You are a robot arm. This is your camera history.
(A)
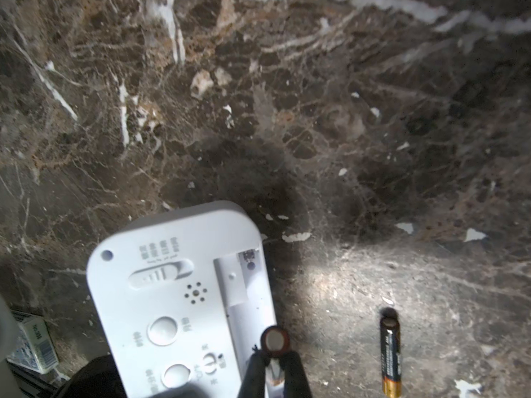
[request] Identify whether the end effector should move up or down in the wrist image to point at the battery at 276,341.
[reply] Up
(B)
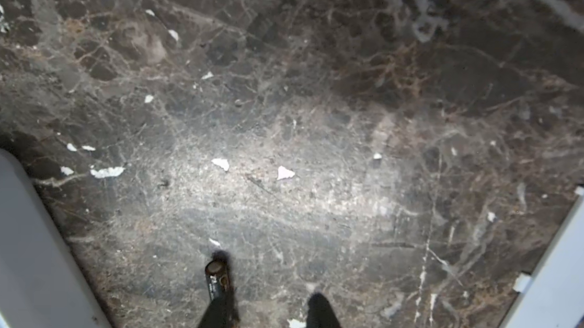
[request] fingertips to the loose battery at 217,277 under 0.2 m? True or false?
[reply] True
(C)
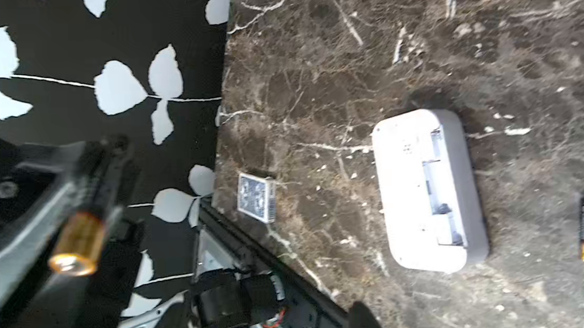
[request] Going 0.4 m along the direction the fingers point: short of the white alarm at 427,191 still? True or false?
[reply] False
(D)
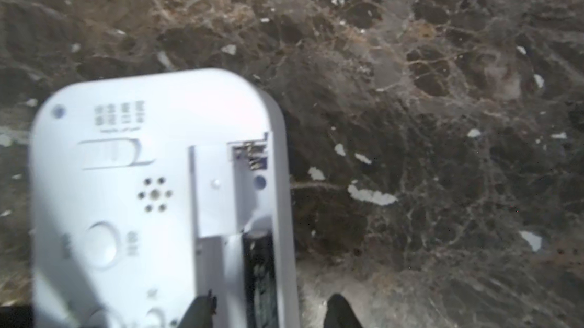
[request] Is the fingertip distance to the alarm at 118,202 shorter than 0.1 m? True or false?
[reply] True
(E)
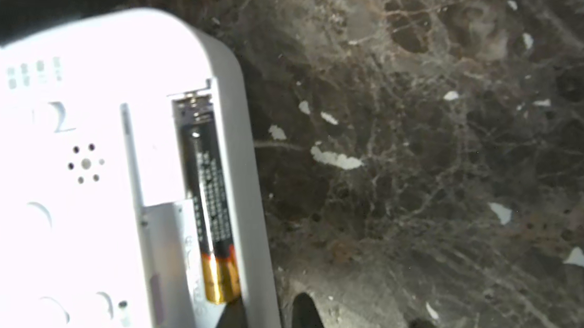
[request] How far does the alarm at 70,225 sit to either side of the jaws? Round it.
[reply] Left 0.05 m
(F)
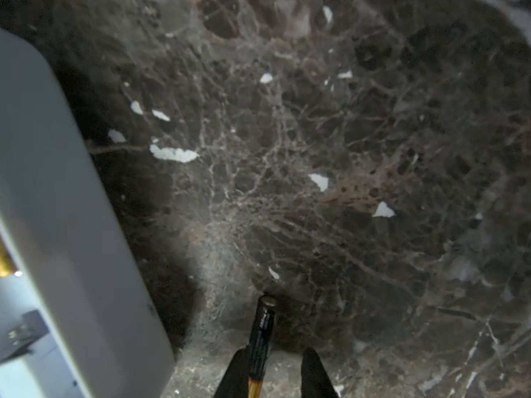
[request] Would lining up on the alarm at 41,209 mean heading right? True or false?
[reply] False
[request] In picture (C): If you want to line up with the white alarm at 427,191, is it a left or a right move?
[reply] Right
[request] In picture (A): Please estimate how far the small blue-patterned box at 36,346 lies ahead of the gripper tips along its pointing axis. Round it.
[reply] 0.14 m
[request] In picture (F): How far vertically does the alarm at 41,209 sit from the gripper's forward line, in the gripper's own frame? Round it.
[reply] Up 0.06 m
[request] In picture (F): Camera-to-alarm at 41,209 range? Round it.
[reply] 0.06 m
